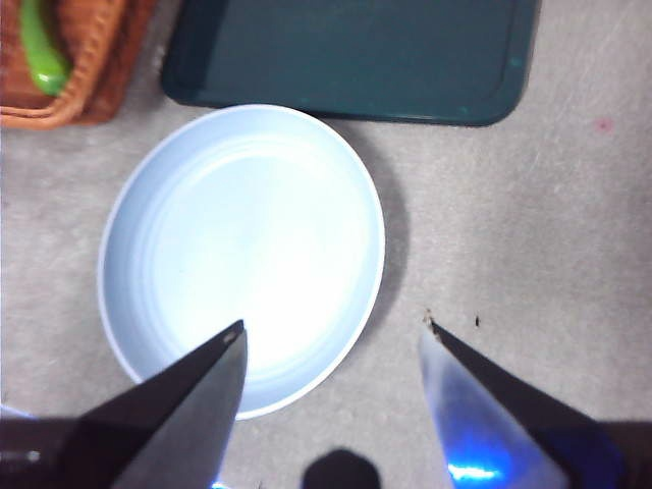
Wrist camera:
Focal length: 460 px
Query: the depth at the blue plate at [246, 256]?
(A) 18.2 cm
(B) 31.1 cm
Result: B
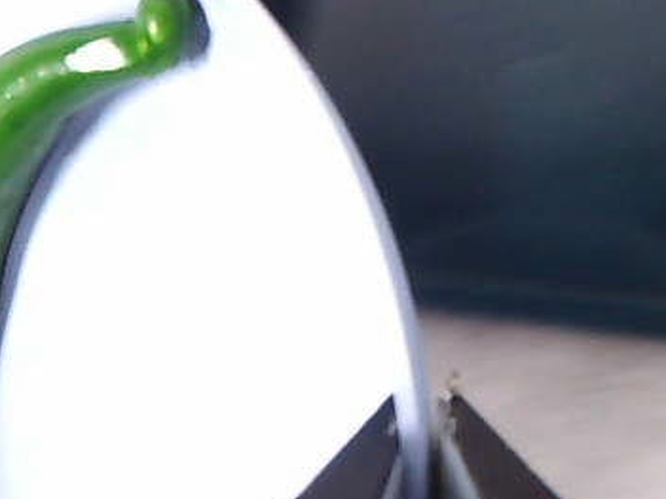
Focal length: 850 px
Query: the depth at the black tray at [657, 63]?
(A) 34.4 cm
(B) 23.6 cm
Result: B
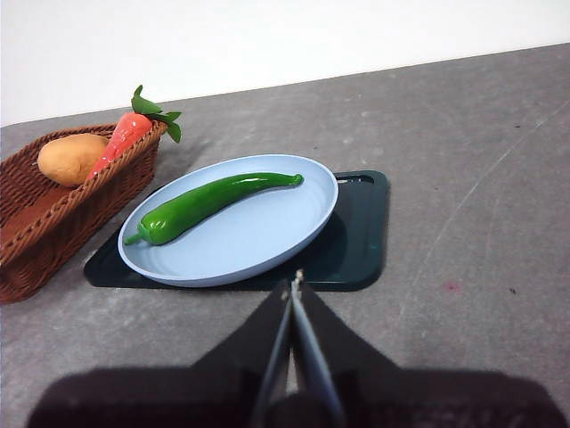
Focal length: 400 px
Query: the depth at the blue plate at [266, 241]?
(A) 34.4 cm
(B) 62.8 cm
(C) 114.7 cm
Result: A
